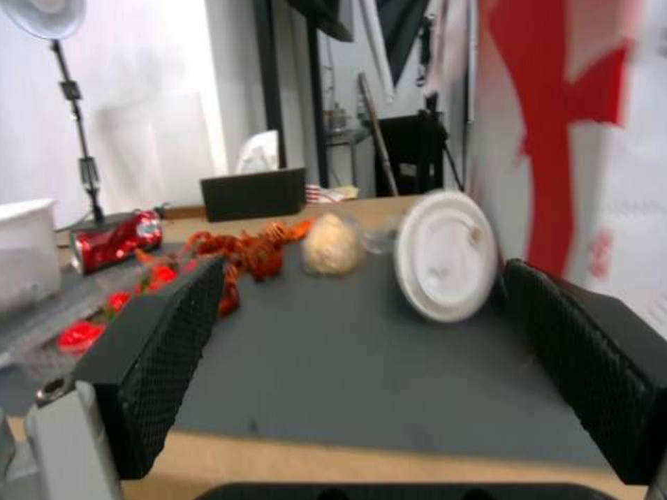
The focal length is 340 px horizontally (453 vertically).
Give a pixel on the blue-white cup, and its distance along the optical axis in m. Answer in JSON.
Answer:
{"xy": [445, 253], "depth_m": 0.297}

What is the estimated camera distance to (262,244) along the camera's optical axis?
0.479 m

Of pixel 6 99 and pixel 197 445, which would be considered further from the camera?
pixel 6 99

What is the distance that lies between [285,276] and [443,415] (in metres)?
0.282

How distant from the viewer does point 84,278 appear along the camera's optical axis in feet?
1.817

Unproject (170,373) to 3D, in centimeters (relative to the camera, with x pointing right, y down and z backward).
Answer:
(-4.3, 2.4, -8.7)

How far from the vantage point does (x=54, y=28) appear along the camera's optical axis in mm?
597

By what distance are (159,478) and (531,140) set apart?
29.7 centimetres

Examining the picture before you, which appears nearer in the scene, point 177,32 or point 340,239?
point 340,239

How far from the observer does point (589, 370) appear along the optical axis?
0.082 meters

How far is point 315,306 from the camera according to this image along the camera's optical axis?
0.366 meters

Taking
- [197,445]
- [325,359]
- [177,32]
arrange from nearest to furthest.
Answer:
[197,445] < [325,359] < [177,32]

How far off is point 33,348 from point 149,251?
0.327 m

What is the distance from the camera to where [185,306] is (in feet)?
0.315

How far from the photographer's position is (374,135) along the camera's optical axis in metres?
2.550

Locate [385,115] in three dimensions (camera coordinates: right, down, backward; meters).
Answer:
(0.409, -0.799, -2.657)

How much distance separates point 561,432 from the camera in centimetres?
19.0

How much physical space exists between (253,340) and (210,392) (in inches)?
2.53
